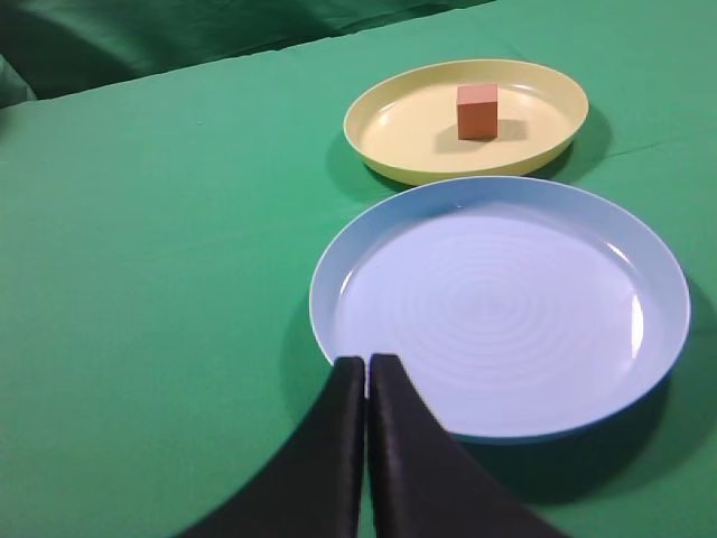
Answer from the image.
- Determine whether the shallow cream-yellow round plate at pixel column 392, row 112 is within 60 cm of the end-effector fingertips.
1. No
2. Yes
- 2
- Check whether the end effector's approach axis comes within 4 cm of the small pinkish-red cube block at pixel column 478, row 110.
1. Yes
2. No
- 2
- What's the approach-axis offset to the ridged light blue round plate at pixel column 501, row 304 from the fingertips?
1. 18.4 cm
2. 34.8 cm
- 1
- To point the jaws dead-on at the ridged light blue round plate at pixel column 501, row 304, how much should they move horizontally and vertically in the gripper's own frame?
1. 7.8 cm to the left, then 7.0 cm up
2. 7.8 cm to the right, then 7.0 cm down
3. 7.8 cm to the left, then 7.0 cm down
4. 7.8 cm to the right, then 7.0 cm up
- 2
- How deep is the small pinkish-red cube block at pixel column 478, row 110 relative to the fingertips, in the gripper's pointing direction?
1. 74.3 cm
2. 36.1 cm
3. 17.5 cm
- 2
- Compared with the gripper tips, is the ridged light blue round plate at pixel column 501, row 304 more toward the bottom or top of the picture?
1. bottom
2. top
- 2
